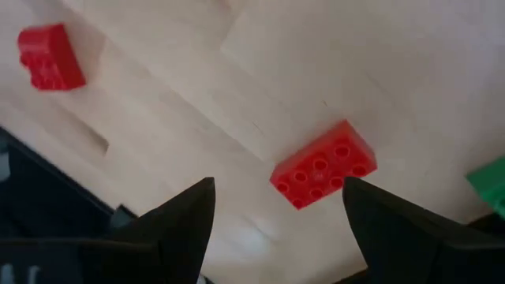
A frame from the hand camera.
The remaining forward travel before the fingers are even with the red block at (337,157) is 4.0 cm.
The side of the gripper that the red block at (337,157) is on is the right.
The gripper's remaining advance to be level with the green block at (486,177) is 3.0 cm.
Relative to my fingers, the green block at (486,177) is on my right.
